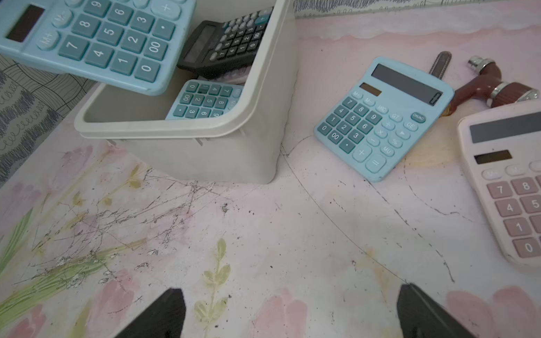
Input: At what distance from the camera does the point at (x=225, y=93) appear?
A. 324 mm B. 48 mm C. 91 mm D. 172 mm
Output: A.
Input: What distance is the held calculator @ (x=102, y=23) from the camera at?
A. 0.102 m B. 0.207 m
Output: B.
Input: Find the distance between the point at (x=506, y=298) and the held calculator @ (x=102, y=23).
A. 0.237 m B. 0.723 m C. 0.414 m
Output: C.
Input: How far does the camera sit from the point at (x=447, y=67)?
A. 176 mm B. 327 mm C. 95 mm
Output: B.
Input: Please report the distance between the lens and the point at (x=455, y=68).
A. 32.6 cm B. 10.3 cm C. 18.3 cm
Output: A.
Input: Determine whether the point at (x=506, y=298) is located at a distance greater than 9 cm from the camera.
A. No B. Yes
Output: B.
